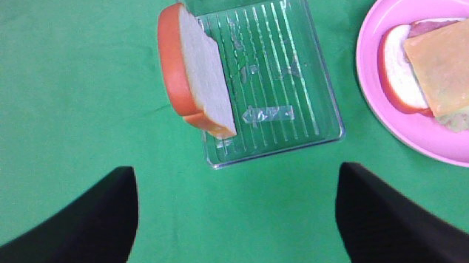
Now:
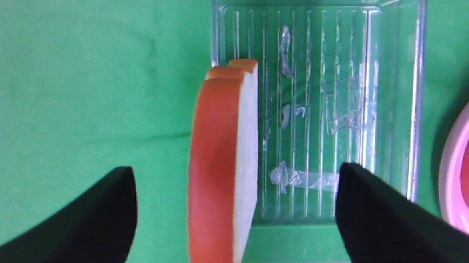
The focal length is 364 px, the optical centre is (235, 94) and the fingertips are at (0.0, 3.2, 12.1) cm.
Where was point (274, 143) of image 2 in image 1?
[241, 95]
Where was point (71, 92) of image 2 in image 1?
[102, 92]
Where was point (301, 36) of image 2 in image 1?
[243, 24]
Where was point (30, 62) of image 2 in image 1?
[74, 79]
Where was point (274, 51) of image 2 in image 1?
[227, 35]
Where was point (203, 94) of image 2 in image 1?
[159, 19]
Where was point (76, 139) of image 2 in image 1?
[108, 121]
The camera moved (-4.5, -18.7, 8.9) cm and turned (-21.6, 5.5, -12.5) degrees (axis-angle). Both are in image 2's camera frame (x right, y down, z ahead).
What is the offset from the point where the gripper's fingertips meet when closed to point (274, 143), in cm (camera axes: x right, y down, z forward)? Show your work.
Match in image 1: (241, 95)
Lens distortion: small
With the camera's turn undone = (241, 95) rotated by (21.6, -5.5, 12.5) degrees = (220, -51)
Shift in y = -51 - 143 = -194 px
Pixels from centre = -51 - 94 = -145 px
Depth = (focal length · move down - pixels from centre · move ahead) / shift = (364 · (-18.7) - (-145) · 8.9) / (-194) = (-6806.8 - (-1290.5)) / (-194) = -5516.3 / (-194) = 28.4 cm
Right of the camera = (x - centre x) · depth / focal length = (274 - 235) · 28.4 / 364 = 3.0 cm
Down from the camera = (y - centre y) · depth / focal length = (143 - 94) · 28.4 / 364 = 3.8 cm
Offset = (right, down, depth) - fingertips = (3.0, 3.8, 28.4) - (0.0, 3.2, 12.1) = (3.0, 0.6, 16.3) cm
Between the fingers? no
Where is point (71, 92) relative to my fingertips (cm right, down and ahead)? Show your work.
Match in image 1: (102, 92)
Lens distortion: small
With the camera's turn undone = (102, 92) rotated by (21.6, -5.5, 12.5) degrees = (66, -93)
Shift in y = -93 - 92 = -185 px
Pixels from centre = -93 - 94 = -187 px
Depth = (focal length · move down - pixels from centre · move ahead) / shift = (364 · (-18.7) - (-187) · 8.9) / (-185) = (-6806.8 - (-1664.3)) / (-185) = -5142.5 / (-185) = 27.8 cm
Right of the camera = (x - centre x) · depth / focal length = (71 - 235) · 27.8 / 364 = -12.5 cm
Down from the camera = (y - centre y) · depth / focal length = (92 - 94) · 27.8 / 364 = -0.2 cm
Offset = (right, down, depth) - fingertips = (-12.5, -0.2, 27.8) - (0.0, 3.2, 12.1) = (-12.5, -3.4, 15.7) cm
Between the fingers? no
